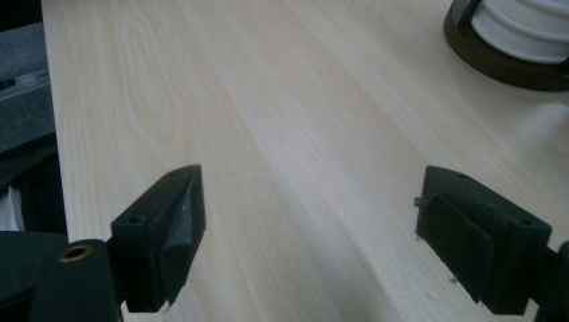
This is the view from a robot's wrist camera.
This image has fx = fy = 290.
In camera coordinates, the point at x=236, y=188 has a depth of 0.159 m.
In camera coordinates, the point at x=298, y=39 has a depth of 0.222 m.
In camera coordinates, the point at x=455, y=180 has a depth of 0.082 m.
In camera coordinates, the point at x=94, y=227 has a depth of 0.150 m.
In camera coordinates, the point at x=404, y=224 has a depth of 0.145 m.
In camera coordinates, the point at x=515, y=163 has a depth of 0.160 m.
